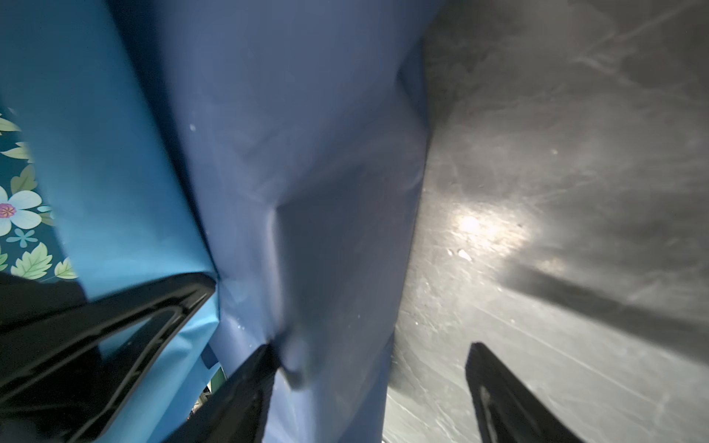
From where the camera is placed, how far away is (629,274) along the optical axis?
82 millimetres

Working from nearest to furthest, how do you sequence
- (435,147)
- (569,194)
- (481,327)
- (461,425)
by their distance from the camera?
1. (569,194)
2. (435,147)
3. (481,327)
4. (461,425)

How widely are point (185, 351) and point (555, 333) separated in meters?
0.173

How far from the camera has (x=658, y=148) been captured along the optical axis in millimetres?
67

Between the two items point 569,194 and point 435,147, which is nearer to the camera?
point 569,194

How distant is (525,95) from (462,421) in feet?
0.608

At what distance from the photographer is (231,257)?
0.090 m

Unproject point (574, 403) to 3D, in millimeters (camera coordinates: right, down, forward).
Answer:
(91, 80, 111)

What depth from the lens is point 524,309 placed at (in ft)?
0.354

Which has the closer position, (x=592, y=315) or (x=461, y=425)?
(x=592, y=315)

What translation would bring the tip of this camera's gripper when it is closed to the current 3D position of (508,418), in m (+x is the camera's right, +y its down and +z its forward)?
(0.037, 0.000, -0.029)

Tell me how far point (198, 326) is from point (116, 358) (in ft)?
0.097

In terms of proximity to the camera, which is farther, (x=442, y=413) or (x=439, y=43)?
(x=442, y=413)

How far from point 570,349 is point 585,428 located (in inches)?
1.65

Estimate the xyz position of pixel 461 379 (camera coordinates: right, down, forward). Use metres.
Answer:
(0.054, 0.093, 0.149)

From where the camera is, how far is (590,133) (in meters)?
0.075

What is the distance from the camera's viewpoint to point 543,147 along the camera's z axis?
0.272 feet

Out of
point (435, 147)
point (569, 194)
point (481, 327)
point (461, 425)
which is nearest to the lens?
point (569, 194)

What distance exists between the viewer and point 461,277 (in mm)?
121

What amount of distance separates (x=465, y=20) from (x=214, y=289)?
134 millimetres

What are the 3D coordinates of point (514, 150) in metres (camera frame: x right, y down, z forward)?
(0.051, -0.021, 0.088)

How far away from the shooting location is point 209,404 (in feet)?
0.215

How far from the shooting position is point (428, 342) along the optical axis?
0.154 m

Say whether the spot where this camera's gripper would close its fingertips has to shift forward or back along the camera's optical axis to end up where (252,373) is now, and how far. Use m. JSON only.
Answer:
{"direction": "back", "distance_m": 0.018}

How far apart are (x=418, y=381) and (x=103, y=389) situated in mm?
165

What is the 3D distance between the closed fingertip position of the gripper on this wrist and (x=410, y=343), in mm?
81

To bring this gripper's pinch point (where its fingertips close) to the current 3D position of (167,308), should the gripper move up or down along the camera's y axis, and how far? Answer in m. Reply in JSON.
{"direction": "up", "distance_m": 0.017}
